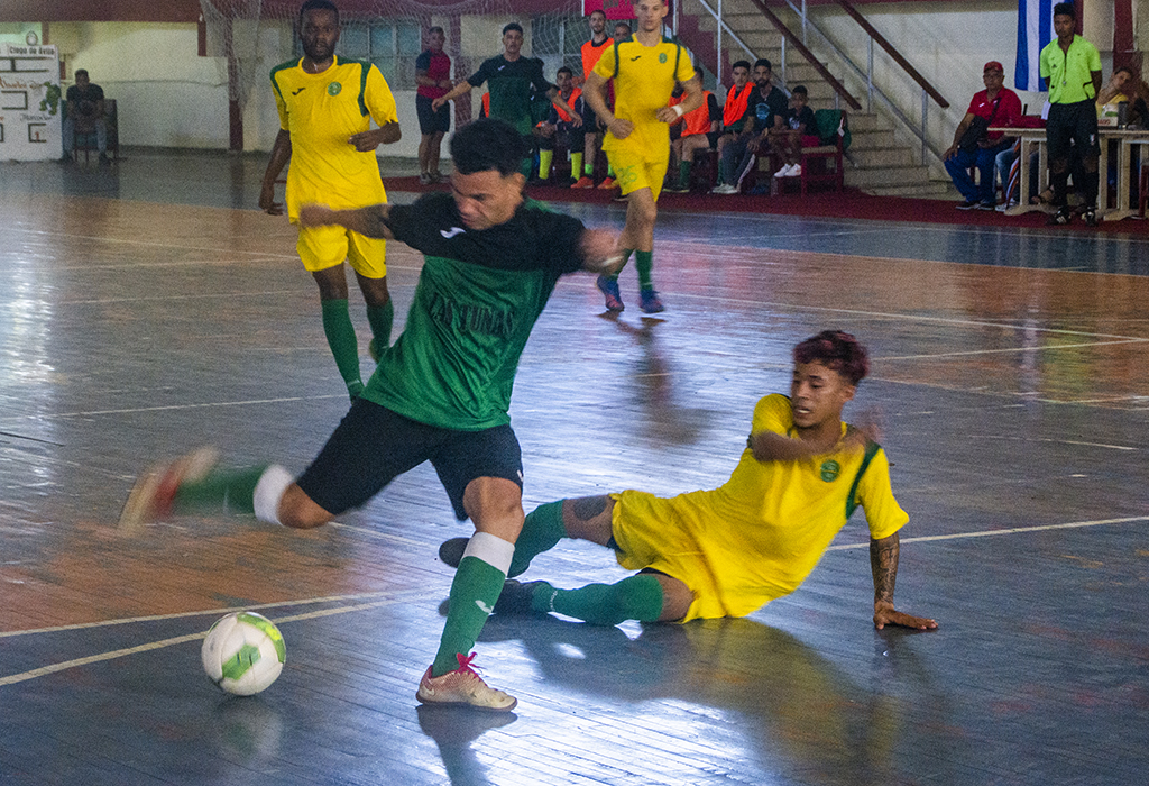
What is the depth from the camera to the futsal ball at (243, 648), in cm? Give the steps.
Edge pixels: (201, 653), (286, 653)
True size across the line of sight ≈ 22.2 cm
Size in pixels = 286 − 201 = 85 px
Focal length ≈ 1650 px
Distance from the camera = focal length × true size / size in pixels = 1650 × 22.2 / 85 = 430.9 cm
